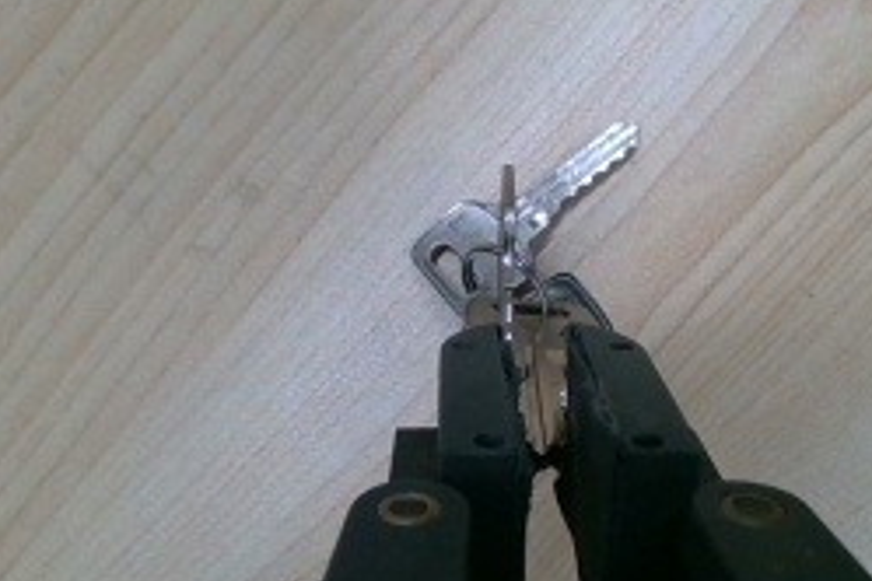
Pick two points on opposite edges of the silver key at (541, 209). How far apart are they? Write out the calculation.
Real size ≈ 4.7 cm
Endpoints: (427, 278), (625, 159)
Size in the image = √((625 − 427)² + (278 − 159)²) = 231 px
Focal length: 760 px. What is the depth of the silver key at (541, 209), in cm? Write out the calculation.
Depth = focal length × real size ÷ size in the image = 760 × 4.7 ÷ 231 = 15.5 cm
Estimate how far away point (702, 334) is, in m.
0.152
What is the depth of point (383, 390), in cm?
16.0
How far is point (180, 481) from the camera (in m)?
0.165
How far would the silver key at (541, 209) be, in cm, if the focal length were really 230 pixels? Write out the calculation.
Depth = focal length × real size ÷ size in the image = 230 × 4.7 ÷ 231 = 4.7 cm
